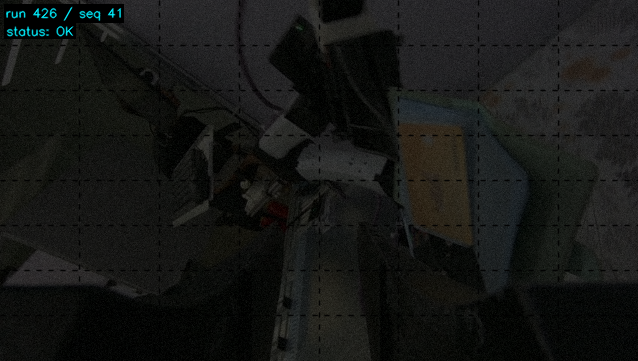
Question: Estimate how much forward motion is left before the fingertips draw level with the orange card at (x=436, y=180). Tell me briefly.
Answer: Approx. 2.4 inches.

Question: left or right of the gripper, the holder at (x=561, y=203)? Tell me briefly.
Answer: Right for the holder at (x=561, y=203).

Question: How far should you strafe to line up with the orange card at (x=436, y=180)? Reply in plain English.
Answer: 3.1 inches to the right to line up with the orange card at (x=436, y=180).

